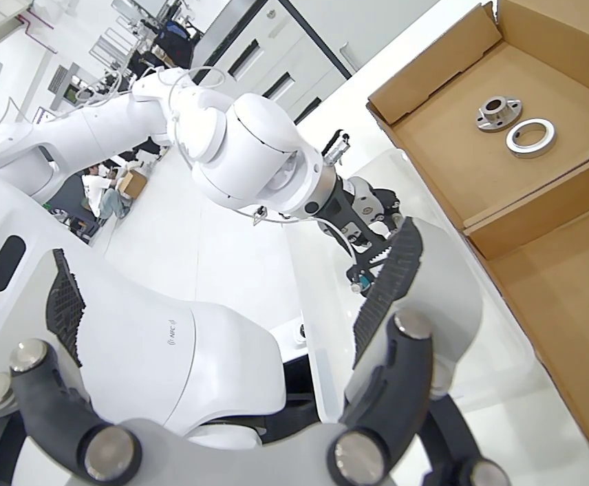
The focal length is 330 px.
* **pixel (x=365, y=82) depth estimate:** 73.0 centimeters
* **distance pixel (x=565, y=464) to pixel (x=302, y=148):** 36.3 centimeters
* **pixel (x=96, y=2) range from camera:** 434.2 centimeters
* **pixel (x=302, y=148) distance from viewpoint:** 33.0 centimeters
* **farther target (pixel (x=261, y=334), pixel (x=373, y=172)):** Pixel (x=261, y=334)
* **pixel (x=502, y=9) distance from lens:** 50.0 centimeters
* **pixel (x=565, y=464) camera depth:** 30.3 centimeters
